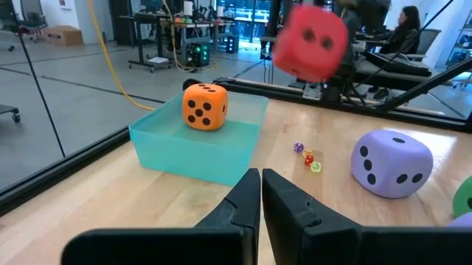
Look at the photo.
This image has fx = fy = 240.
Prompt: Considering the red die at (312, 43) and the green die at (461, 196), which is closer to the gripper's fingertip position?
Response: red die

Prompt: Assuming the gripper does not move, does the purple die at (391, 157) need to slide leftward to line up with it? Write 1 for yes and 0 for no.
Response: 1

Prompt: Determine if the orange die at (205, 96) sits right or left of the green die at (461, 196) in the picture.
Response: left

Prompt: If the robot picked up the green die at (461, 196) and carried it over to the orange die at (205, 96), would it move up or down in the image?
Response: up

Prompt: The orange die at (205, 96) is staying where it is; to get the red die at (312, 43) there, must it go farther from the camera or closer to it?
Response: farther

